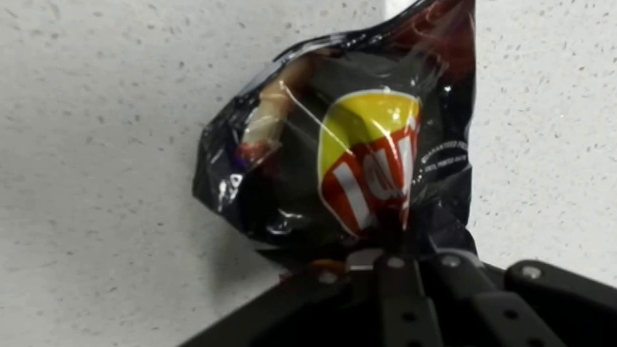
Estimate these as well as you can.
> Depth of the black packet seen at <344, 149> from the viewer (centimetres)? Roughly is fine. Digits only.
15
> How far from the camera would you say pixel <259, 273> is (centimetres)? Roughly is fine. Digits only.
27
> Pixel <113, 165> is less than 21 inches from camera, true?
Yes
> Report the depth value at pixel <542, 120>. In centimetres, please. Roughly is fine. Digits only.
27
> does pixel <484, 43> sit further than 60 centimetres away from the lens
No
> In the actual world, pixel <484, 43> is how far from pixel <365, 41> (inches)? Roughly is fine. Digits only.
4
